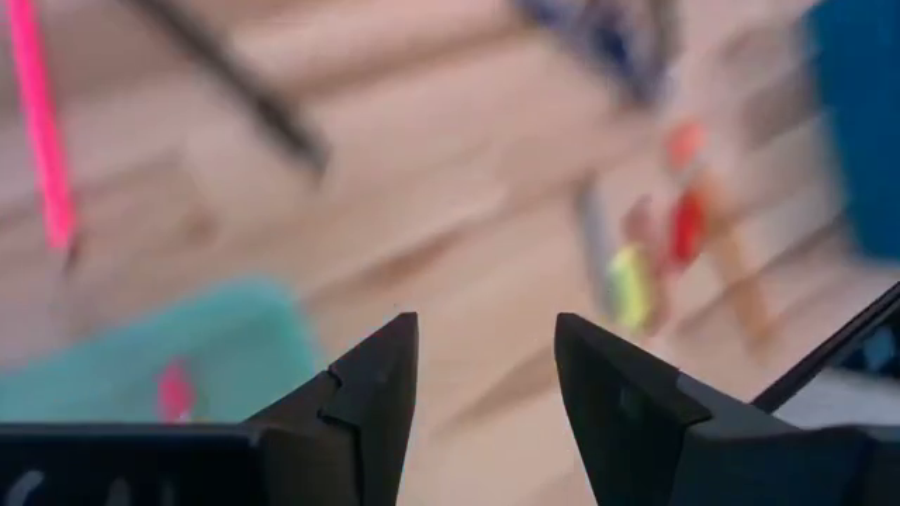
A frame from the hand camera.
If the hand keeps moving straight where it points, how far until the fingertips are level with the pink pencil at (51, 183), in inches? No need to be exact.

about 4 in

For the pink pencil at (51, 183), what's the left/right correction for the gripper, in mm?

left by 188 mm

